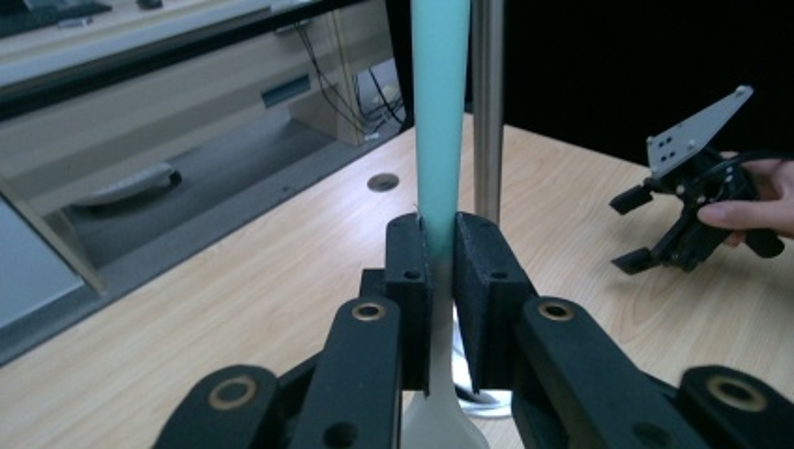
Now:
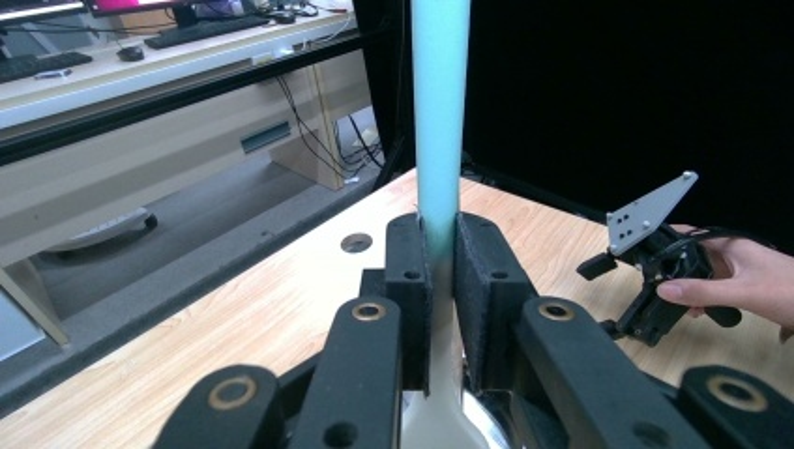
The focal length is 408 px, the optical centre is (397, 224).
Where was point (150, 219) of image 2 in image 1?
[174, 175]
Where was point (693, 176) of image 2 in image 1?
[748, 91]
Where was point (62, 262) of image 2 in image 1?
[94, 216]
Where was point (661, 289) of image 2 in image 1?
[703, 212]
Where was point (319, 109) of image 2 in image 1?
[339, 62]
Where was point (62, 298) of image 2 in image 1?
[96, 249]
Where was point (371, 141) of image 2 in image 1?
[392, 97]
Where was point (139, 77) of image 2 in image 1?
[160, 26]
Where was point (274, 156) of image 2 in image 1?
[293, 111]
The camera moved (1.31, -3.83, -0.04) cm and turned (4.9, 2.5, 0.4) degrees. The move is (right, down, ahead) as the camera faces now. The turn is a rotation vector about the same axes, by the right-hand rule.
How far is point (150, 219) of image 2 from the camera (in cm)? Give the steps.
Same point in image 1: (174, 175)
Lens distortion: small
With the camera's turn undone = (174, 175) rotated by (-4.9, -2.5, -0.4) degrees = (152, 211)
Disparity in y = 211 - 219 = -8 px, too small to triangulate
Depth by eye ≈ 178.4 cm
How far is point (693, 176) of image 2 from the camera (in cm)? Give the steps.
Same point in image 1: (748, 91)
Lens distortion: small
With the camera's turn undone = (748, 91) rotated by (-4.9, -2.5, -0.4) degrees = (710, 130)
Disparity in y = 130 - 176 = -46 px
Pixels from centre = 130 - 224 = -94 px
Depth = (focal length × move down - pixels from centre × move ahead) / disparity = (408 × (-3.83) - (-94) × (-0.04)) / (-46) = (-1562.64 - 3.76) / (-46) = -1566.4 / (-46) = 34.1 cm
